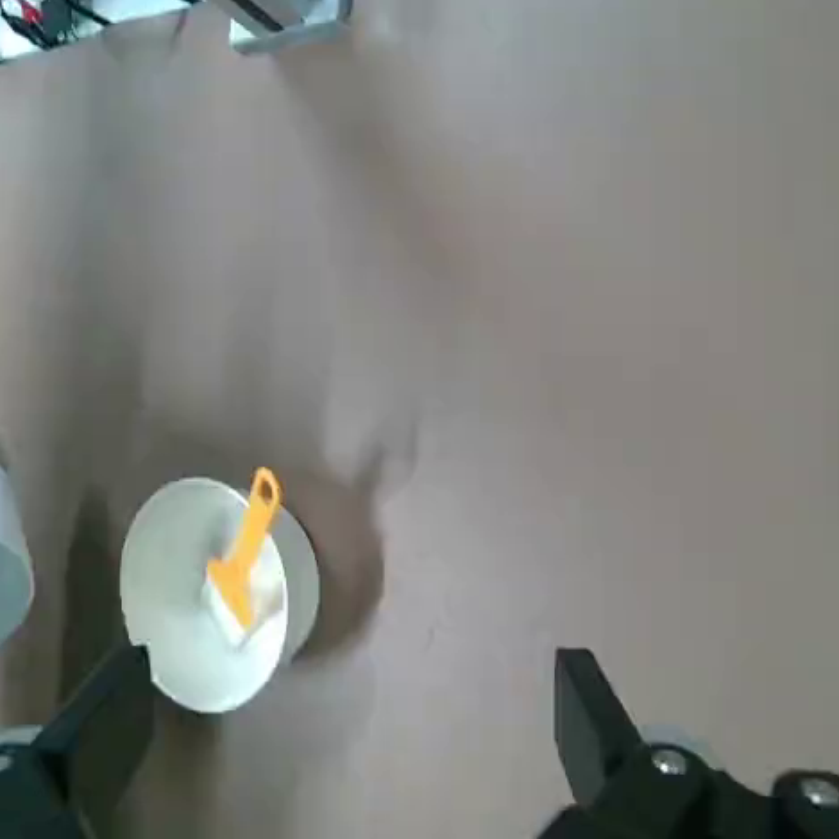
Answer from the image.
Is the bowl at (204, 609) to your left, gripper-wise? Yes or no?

Yes

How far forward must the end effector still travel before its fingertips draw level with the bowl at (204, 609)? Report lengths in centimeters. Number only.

24.3

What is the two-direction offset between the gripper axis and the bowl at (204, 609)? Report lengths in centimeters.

left: 10.5, down: 9.0

